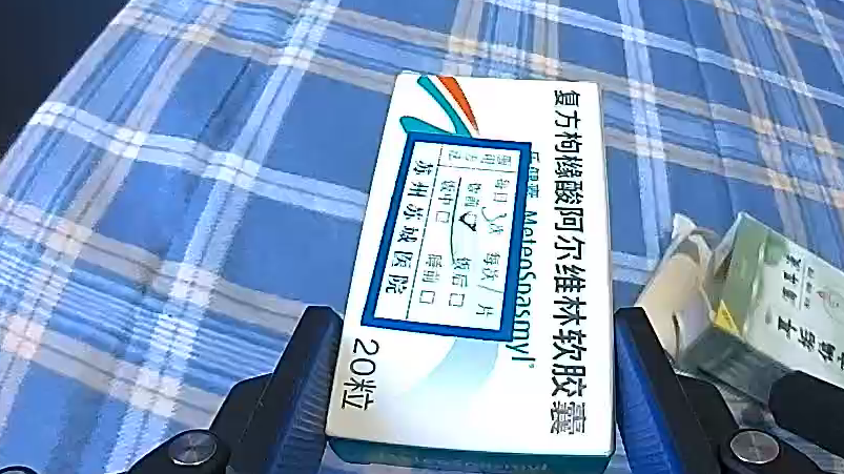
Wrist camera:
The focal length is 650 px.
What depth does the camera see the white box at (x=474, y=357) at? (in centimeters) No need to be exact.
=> Roughly 11 centimeters
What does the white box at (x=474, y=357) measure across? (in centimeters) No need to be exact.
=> Roughly 5 centimeters
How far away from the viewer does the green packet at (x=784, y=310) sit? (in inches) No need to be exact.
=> Roughly 7 inches
